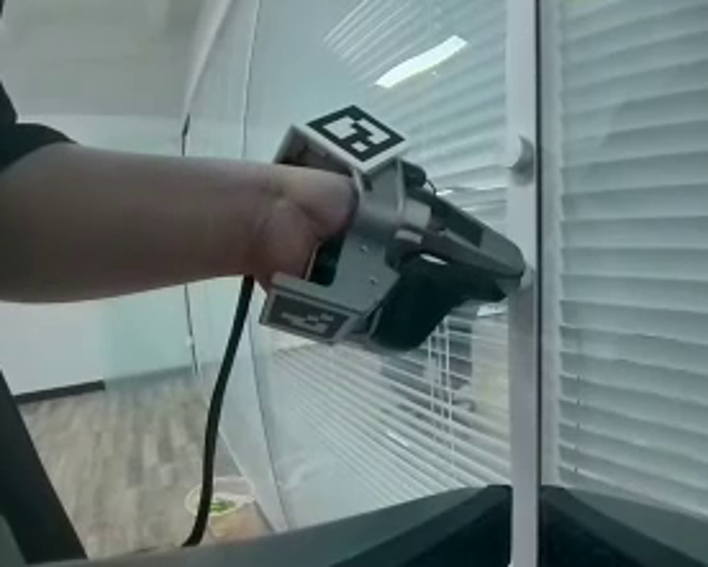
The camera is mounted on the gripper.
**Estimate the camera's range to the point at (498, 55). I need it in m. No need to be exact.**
0.31 m

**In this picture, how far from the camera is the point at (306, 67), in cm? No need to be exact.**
69 cm

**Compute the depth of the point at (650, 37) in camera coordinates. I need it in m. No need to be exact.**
0.20 m

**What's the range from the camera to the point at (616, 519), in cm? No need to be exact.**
6 cm

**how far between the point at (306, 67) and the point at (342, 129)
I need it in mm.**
500 mm

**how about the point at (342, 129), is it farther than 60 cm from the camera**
no

